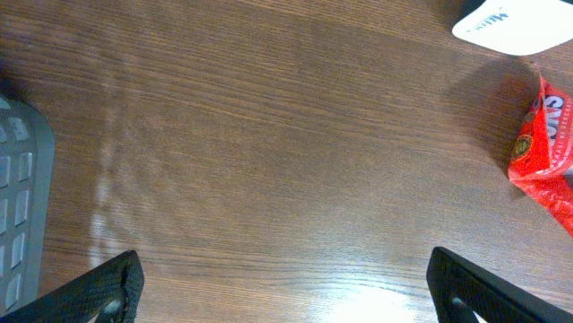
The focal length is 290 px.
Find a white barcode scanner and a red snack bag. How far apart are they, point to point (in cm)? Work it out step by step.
White barcode scanner: at (517, 27), depth ~ 24.7 cm
Red snack bag: at (540, 171), depth ~ 28.5 cm
Offset in the image plane ~ 13.6 cm
Depth offset = 28.5 - 24.7 = 3.8 cm
Straight-line distance = sqrt(offset in the image plane**2 + depth offset**2) = sqrt(13.6**2 + 3.8**2) = 14.1 cm
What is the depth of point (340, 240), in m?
0.313
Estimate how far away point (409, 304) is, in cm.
33.2
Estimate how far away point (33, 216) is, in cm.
25.3
